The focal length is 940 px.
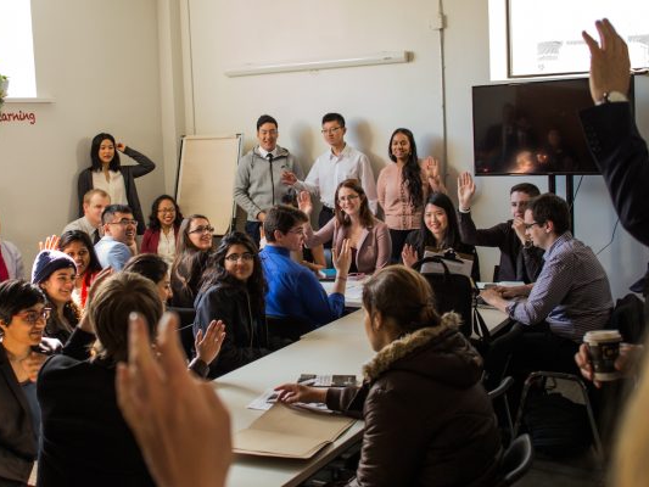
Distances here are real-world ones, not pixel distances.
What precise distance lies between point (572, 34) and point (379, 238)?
96.3 inches

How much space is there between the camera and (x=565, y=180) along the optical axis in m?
7.71

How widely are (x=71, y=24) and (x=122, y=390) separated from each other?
820 centimetres

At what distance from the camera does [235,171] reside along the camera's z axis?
9.06 m

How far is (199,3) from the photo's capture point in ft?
31.0

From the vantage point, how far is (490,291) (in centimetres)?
500

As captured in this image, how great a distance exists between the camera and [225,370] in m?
4.01

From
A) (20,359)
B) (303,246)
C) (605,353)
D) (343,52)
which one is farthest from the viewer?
(343,52)

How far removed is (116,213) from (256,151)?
281 centimetres

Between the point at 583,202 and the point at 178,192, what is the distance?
3933 mm

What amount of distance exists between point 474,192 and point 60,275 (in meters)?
4.69

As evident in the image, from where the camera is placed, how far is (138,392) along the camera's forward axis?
914 millimetres

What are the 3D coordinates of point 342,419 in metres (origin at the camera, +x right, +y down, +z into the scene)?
(0.06, 0.57, 3.02)

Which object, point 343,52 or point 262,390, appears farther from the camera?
point 343,52

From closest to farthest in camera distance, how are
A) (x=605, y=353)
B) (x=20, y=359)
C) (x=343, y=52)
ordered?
1. (x=605, y=353)
2. (x=20, y=359)
3. (x=343, y=52)

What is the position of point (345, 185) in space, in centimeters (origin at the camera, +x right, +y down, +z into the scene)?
(15, -42, 676)

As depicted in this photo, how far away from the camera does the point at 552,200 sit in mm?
4868

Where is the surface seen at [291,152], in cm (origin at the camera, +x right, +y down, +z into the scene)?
(-32, -87, 901)

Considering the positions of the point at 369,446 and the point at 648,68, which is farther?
the point at 648,68

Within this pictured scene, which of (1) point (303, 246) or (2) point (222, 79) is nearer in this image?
(1) point (303, 246)

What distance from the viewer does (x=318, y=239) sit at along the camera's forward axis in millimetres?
7060

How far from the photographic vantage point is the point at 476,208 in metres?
8.19

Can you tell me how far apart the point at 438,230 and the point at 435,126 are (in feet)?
7.56
